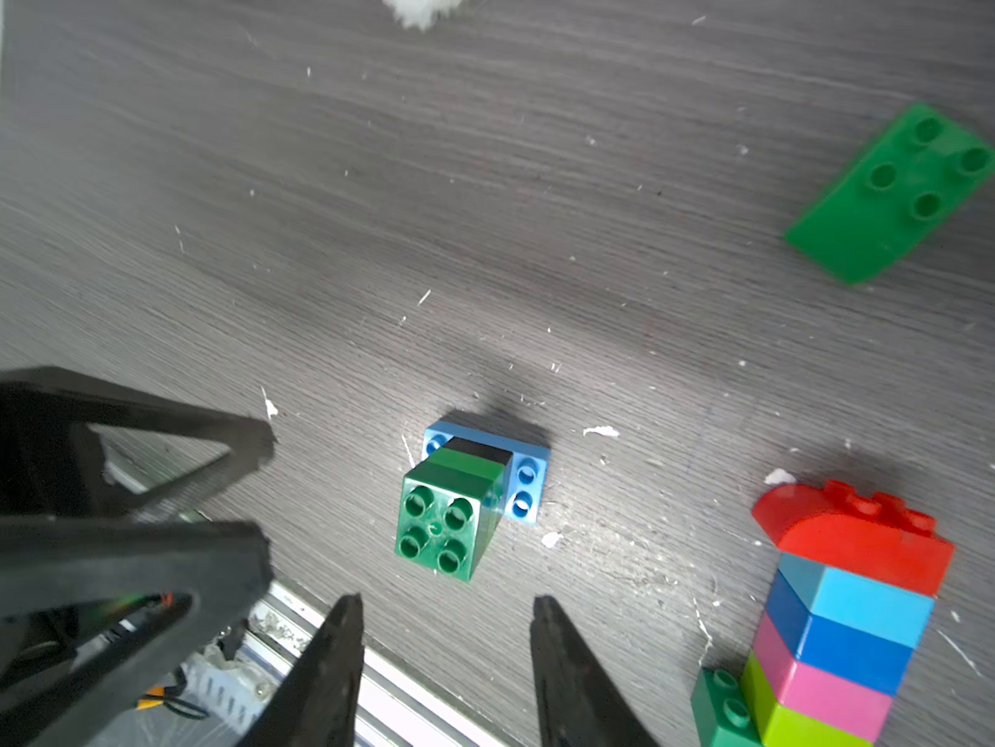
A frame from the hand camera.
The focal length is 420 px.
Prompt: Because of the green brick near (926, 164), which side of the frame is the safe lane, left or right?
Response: left

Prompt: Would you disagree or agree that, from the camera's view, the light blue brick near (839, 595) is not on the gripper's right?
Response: disagree

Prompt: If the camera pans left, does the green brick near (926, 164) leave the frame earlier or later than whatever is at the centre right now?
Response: earlier

